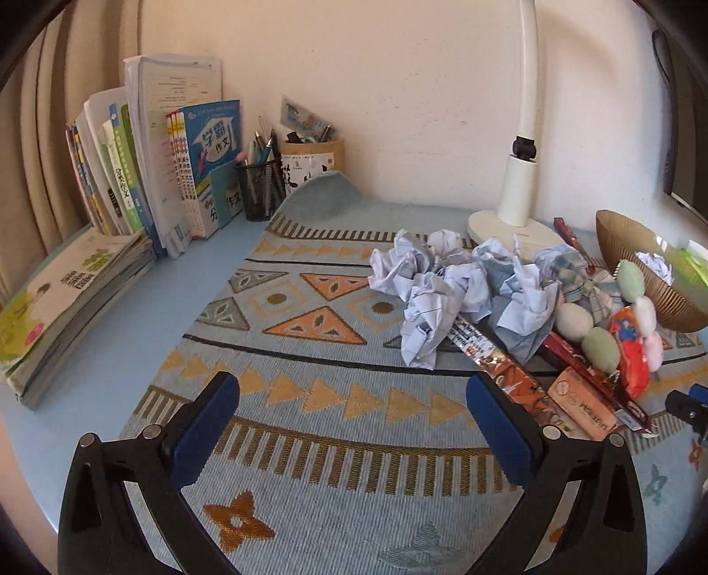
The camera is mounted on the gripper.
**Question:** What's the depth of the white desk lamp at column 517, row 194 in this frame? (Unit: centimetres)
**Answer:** About 30.6 cm.

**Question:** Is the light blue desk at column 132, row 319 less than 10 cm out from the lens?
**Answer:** No.

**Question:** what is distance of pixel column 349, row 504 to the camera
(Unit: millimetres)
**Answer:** The camera is 113 mm from pixel column 349, row 504.

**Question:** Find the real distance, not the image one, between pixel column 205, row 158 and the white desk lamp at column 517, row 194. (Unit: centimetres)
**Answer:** Close to 44.7 cm.

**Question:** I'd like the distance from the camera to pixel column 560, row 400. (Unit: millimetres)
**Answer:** 119 mm or so.

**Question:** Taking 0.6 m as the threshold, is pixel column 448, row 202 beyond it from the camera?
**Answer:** No.

